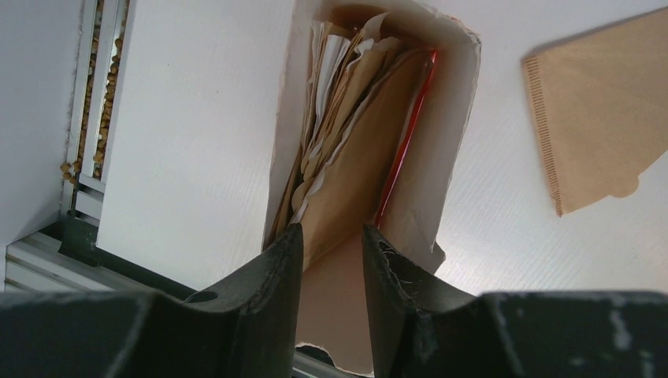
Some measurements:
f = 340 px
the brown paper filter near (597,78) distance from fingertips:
19 centimetres
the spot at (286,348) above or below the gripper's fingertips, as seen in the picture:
below
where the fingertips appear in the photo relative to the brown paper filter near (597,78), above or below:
below
